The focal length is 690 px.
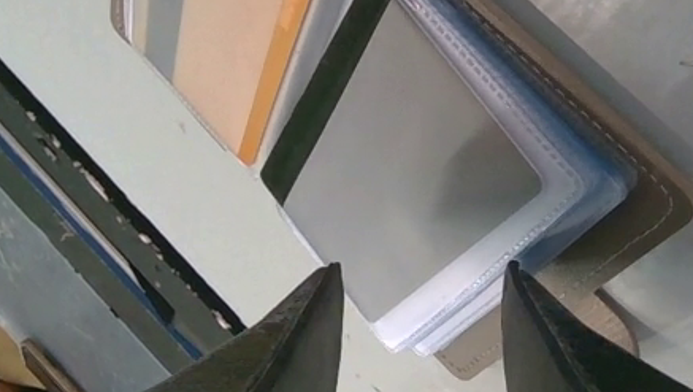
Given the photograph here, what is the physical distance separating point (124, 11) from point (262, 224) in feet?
0.267

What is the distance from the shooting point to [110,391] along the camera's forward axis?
59.1 cm

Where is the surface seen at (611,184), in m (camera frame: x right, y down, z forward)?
(0.048, -0.002, 0.119)

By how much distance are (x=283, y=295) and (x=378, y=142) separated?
12.6cm

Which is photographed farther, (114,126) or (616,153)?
(114,126)

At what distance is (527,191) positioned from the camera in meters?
0.130

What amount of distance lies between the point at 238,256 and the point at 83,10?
10.3 cm

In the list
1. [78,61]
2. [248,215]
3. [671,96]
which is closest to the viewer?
[671,96]

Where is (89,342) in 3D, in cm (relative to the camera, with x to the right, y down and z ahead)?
(-18.8, 10.8, 53.0)

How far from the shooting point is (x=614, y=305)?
148 millimetres

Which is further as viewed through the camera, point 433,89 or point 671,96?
point 433,89

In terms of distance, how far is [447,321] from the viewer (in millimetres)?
170

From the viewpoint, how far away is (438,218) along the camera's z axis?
0.152 meters

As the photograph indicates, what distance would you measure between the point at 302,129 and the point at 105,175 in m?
0.182

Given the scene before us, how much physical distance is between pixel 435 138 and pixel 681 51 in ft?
0.169

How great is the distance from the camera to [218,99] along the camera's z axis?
0.637ft

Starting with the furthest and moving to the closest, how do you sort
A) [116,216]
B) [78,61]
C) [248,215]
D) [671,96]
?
1. [116,216]
2. [78,61]
3. [248,215]
4. [671,96]

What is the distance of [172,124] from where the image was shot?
0.817ft

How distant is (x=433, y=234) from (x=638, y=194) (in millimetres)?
49

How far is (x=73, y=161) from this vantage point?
1.114 feet

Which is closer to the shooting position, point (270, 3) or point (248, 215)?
point (270, 3)

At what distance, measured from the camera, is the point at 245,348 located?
0.098 meters

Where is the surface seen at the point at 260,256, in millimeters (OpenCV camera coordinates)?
(-31, 22, 261)
